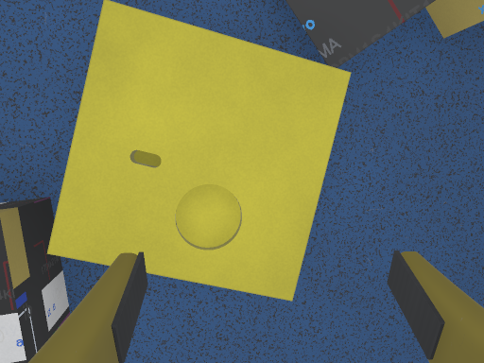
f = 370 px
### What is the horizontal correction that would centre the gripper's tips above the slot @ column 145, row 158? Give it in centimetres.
5.0 centimetres

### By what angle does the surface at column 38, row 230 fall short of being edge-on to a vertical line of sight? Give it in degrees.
0 degrees

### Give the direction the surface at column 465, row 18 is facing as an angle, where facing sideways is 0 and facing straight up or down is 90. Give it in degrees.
0 degrees

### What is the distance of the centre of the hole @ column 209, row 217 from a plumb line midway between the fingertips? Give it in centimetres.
2.1 centimetres

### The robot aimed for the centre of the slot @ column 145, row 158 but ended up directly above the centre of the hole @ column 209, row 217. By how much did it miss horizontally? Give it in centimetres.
3.0 centimetres

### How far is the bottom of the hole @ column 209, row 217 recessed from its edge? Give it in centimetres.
0.4 centimetres

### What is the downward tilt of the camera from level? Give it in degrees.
81 degrees

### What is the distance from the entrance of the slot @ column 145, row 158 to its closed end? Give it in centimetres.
0.9 centimetres

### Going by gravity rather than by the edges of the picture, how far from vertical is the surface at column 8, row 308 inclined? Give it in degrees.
90 degrees

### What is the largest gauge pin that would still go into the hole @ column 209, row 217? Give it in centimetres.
2.4 centimetres

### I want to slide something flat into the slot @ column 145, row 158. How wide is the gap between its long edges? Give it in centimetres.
0.5 centimetres

